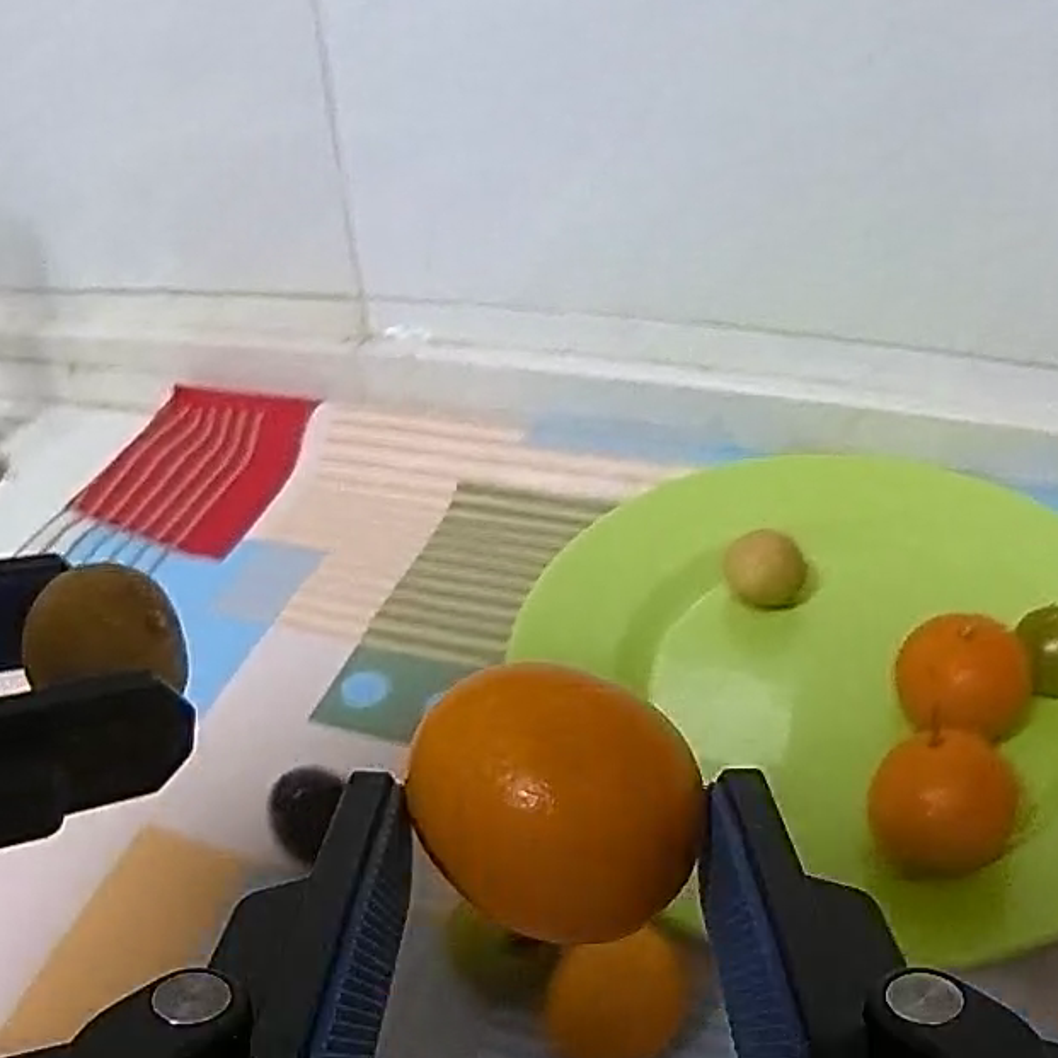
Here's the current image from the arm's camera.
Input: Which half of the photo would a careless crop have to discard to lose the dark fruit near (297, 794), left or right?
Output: Left.
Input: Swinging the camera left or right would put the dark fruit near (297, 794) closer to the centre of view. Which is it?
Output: Left.
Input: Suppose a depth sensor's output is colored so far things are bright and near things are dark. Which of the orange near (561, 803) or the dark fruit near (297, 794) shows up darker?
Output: The orange.
